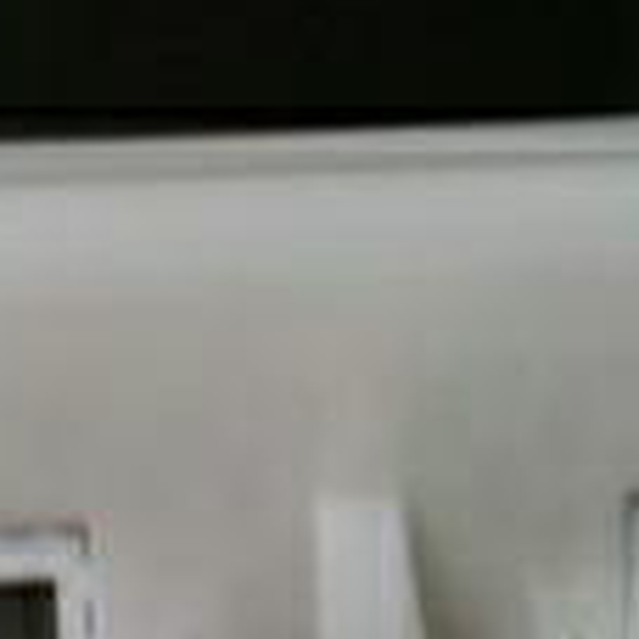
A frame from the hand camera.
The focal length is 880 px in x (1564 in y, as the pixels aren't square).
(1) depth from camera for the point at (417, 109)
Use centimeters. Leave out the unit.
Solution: 13.6
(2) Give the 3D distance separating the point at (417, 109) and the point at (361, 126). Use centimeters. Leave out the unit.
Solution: 0.9
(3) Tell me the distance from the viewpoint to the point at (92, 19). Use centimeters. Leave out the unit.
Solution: 13.1
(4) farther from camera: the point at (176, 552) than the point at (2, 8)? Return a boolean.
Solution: False
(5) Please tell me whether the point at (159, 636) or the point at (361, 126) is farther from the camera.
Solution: point at (361, 126)
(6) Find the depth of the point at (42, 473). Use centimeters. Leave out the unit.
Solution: 10.4
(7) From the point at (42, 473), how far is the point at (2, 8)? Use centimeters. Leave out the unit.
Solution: 4.7
